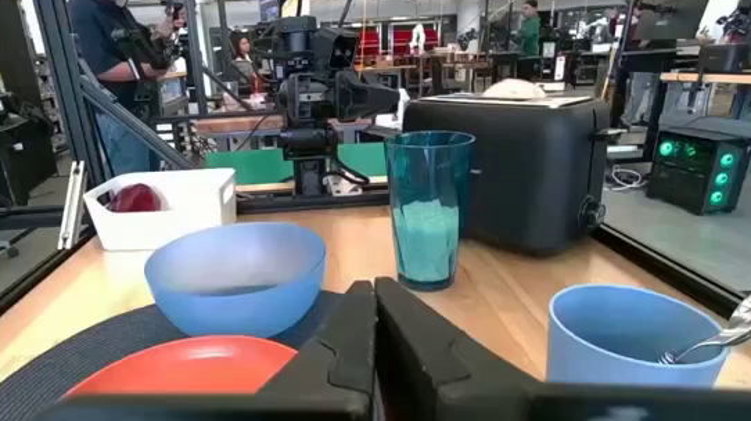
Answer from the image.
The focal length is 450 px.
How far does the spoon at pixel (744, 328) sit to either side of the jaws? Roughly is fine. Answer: 18 cm to the right
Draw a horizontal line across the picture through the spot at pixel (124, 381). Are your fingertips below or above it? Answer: above
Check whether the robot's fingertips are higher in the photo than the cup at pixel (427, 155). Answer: no
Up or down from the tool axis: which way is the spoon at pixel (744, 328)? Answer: down
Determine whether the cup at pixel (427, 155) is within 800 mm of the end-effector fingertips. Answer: yes
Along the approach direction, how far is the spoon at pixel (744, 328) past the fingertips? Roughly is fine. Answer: 8 cm
